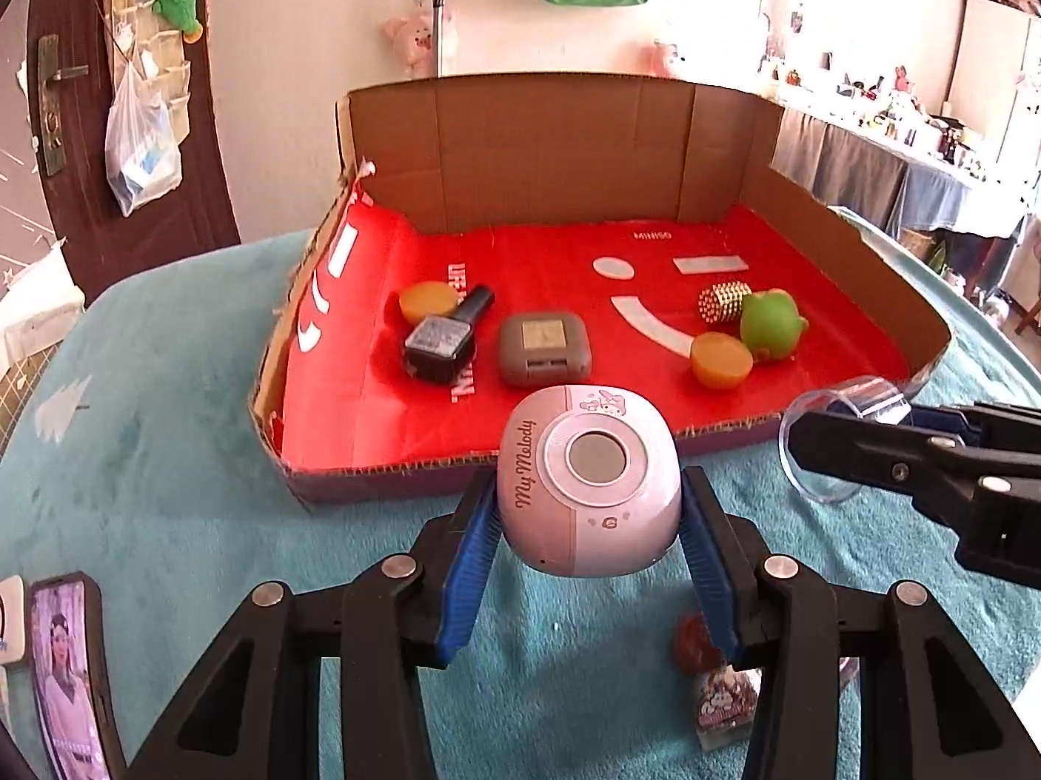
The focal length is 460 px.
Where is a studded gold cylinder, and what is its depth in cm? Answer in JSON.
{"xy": [720, 305], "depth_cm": 28.8}
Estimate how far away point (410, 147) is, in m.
0.31
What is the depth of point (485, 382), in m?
0.24
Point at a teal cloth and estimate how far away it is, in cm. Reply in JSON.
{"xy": [560, 719], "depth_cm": 12.7}
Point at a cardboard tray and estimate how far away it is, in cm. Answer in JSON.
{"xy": [461, 152], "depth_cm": 32.9}
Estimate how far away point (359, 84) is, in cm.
100.7
